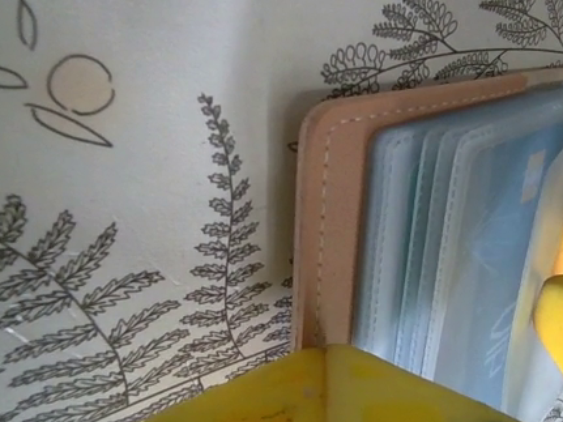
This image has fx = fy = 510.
depth of the surface at column 94, row 226
In metres, please. Digits only.
Answer:
0.069
depth of the blue-teal credit card at column 510, row 218
In metres, please. Digits only.
Answer:
0.115
depth of the surface at column 405, row 345
In metres, please. Digits only.
Answer:
0.108
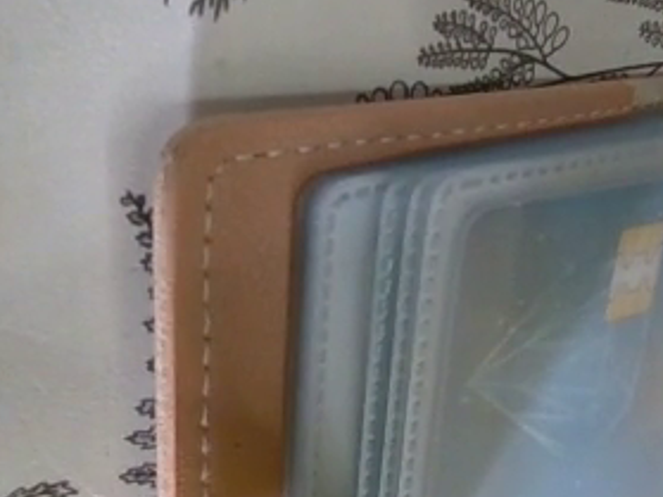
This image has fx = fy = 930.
depth of the blue-teal card at column 597, row 343
In metres, please. Digits only.
Answer:
0.102
depth of the surface at column 557, row 34
In metres, please. Digits only.
Answer:
0.100
depth of the surface at column 79, row 424
In metres, please. Digits only.
Answer:
0.081
